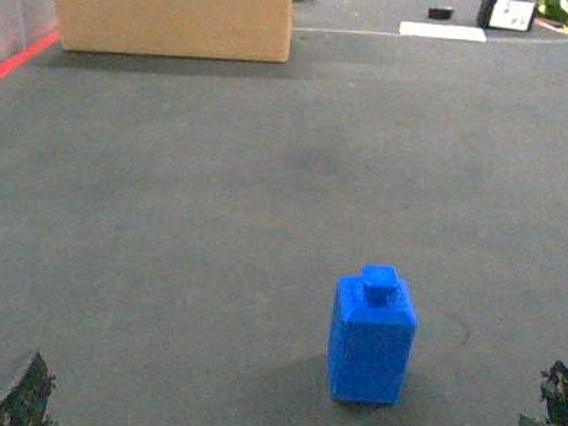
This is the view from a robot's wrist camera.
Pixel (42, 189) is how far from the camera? approximately 64.7 cm
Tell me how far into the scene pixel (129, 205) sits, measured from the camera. approximately 62.4 cm
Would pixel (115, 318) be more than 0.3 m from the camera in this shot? yes
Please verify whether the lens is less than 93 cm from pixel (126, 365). yes
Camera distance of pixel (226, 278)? approximately 50.7 cm
